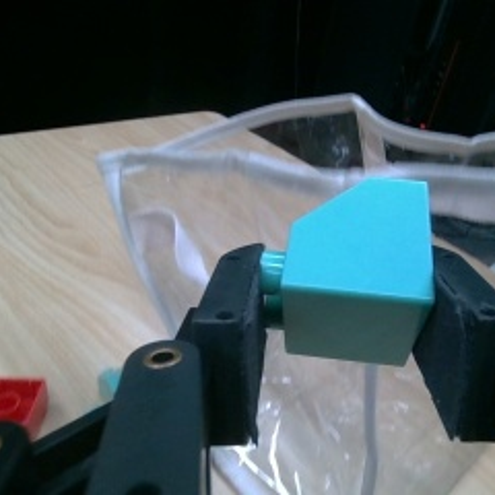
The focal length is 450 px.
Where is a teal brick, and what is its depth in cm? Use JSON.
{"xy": [359, 271], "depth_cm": 9.1}
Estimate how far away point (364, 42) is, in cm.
152.0
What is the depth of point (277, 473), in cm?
26.7
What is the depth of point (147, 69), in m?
1.449
